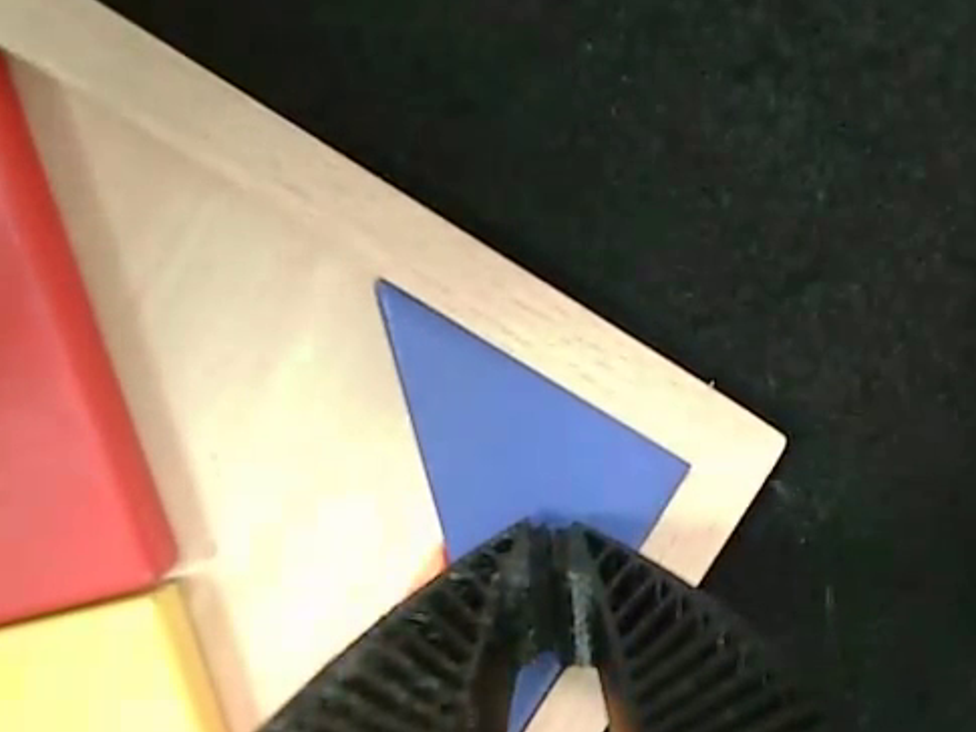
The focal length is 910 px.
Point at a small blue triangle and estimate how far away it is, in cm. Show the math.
Position in the image: (512, 447)
Endpoints: (443, 526), (535, 372)
Apparent size = sqrt((535 - 443)^2 + (526 - 372)^2) = 179 px
Real size ≈ 2.6 cm
Depth = focal length * real size / apparent size = 910 * 2.6 / 179 = 13.2 cm
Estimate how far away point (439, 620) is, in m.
0.106
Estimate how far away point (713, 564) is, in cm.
13.8
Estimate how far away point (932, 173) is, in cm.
13.2
